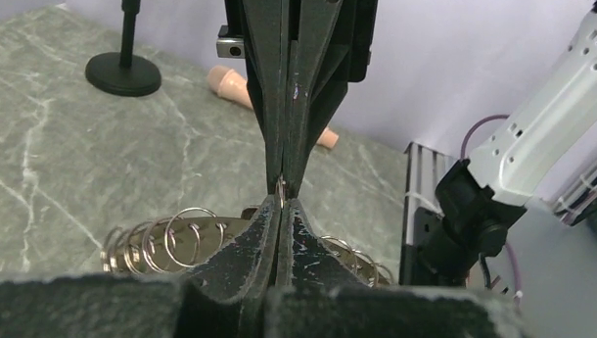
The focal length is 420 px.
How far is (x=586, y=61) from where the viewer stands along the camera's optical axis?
1.192 ft

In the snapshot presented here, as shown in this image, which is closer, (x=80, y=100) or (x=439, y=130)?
(x=80, y=100)

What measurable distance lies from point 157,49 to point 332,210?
0.44 metres

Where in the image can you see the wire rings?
(161, 240)

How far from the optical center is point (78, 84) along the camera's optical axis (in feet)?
1.99

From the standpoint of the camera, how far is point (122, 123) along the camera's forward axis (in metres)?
0.57

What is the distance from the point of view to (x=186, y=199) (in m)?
0.51

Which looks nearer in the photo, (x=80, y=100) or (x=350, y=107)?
(x=80, y=100)

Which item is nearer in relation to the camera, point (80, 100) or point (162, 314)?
point (162, 314)

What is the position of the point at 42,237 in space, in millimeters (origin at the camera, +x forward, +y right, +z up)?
(411, -248, -66)

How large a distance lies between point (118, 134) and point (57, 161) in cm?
8.8

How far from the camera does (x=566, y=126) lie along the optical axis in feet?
1.27

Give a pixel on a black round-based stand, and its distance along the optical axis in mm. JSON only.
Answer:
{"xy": [123, 72], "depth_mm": 643}

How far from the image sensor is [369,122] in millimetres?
786

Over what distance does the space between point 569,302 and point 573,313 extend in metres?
0.02

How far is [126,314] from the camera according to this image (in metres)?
0.03

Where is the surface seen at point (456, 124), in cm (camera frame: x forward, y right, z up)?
(74.9, 28.2, 7.9)

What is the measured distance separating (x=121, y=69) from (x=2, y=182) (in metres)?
0.27

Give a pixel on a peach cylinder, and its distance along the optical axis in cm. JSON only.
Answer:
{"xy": [232, 85], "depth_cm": 67.7}

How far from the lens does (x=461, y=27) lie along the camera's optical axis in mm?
655
